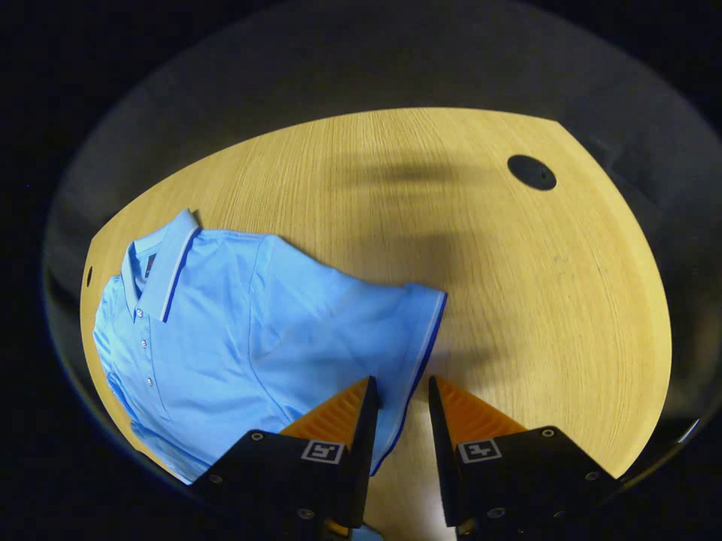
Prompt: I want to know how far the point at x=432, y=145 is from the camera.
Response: 178 millimeters

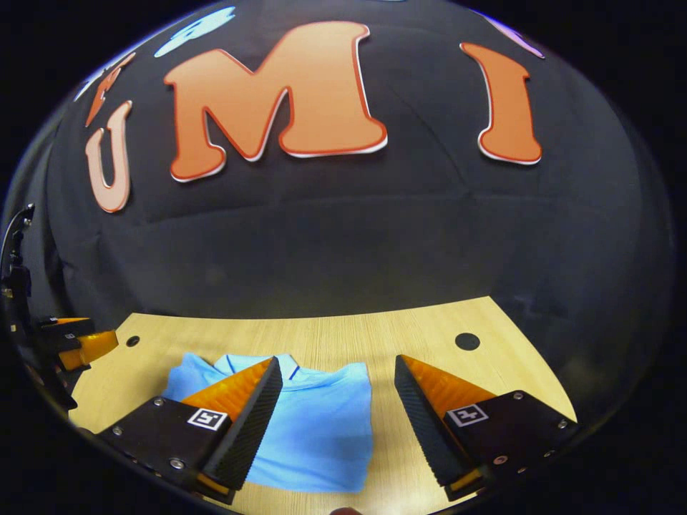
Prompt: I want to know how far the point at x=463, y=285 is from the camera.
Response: 448 millimeters

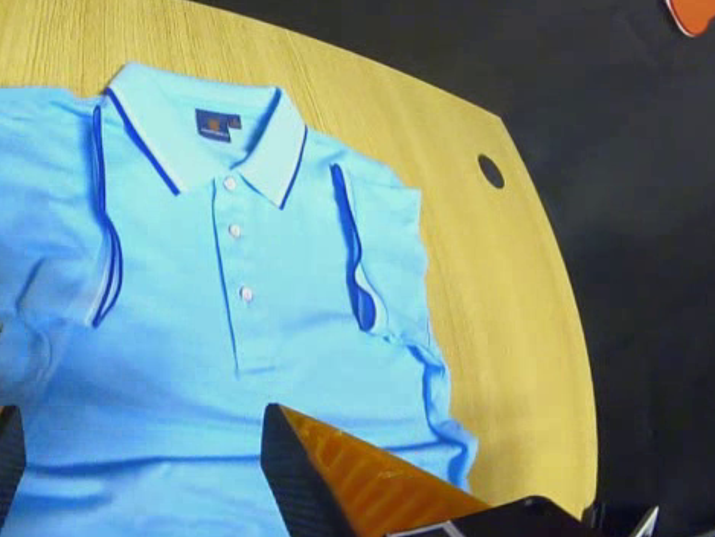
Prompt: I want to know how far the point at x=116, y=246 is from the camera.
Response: 251 millimeters

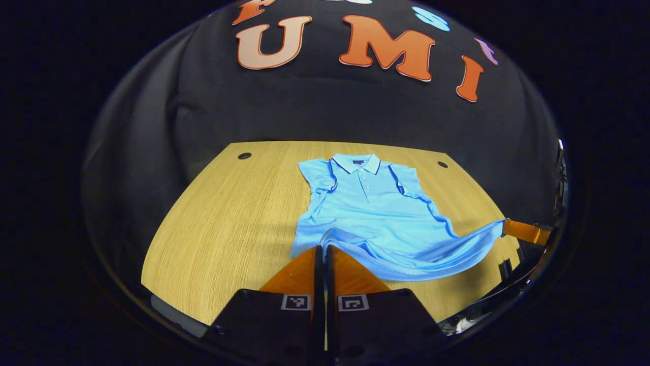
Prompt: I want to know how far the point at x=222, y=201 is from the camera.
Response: 381 millimeters

